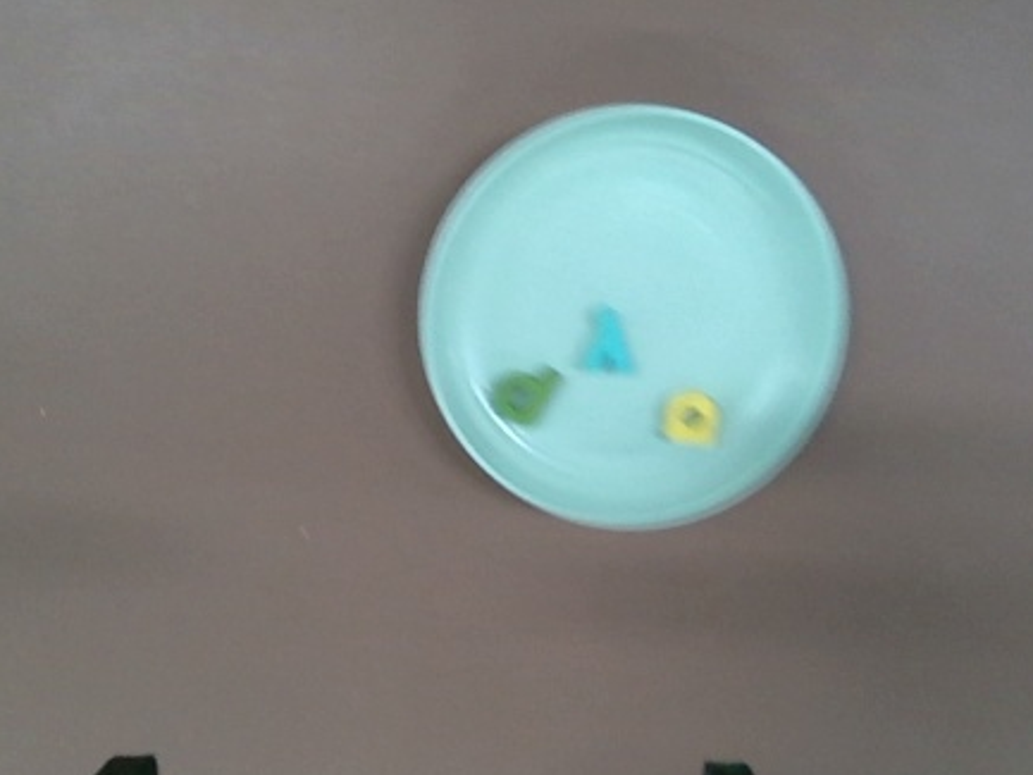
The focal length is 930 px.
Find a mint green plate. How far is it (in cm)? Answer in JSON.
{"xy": [650, 215], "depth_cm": 44.0}
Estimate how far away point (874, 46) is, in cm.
42.4
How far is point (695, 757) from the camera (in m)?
0.516
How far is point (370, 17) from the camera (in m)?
0.423
